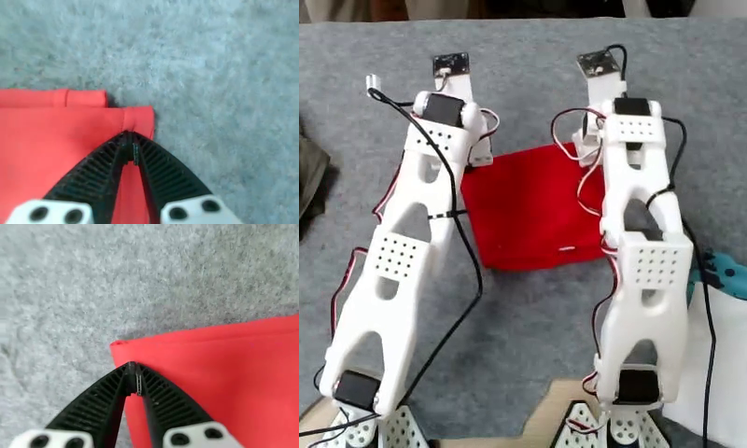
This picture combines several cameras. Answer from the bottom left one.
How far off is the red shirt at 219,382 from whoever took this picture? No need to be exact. It's 0.13 metres away.
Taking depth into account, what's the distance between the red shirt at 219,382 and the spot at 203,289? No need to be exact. Estimated: 0.06 metres.
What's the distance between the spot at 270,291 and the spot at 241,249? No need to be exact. I get 0.03 metres.
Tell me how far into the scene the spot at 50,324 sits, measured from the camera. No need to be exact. About 0.13 metres from the camera.
